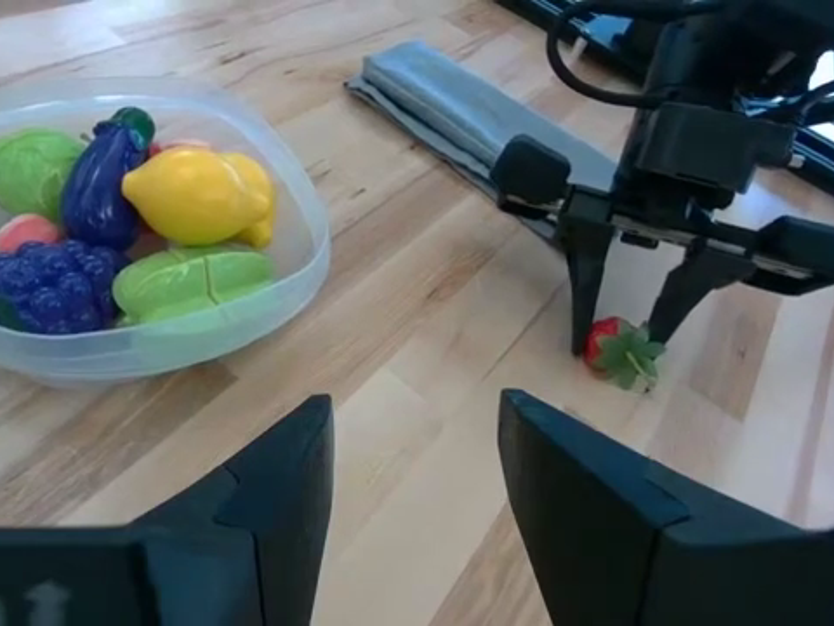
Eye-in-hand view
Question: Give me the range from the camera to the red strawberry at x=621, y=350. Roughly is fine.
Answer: Approximately 31 cm.

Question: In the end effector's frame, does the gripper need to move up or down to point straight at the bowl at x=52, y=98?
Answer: Up.

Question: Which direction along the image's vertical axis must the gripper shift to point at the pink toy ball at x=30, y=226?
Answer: Up.

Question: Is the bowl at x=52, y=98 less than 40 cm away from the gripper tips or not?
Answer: Yes.

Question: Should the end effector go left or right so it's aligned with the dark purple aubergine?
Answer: Left.

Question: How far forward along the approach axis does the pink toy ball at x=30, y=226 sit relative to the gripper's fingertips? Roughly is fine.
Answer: Approximately 14 cm.

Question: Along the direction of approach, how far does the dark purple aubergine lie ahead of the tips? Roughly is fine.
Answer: Approximately 15 cm.

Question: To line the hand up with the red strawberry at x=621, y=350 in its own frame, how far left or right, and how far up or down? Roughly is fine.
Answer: Right 13 cm, then down 7 cm.

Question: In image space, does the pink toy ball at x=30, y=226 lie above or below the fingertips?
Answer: Above.

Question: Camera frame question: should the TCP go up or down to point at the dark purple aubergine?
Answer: Up.

